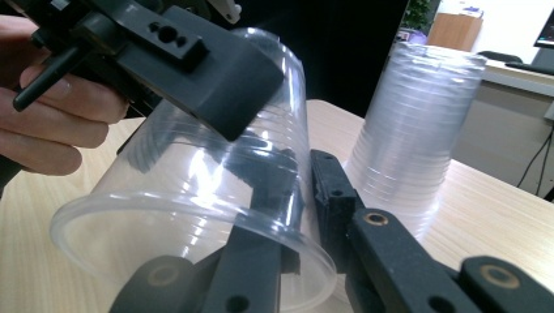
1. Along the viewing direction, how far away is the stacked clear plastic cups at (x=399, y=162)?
Roughly 0.172 meters.
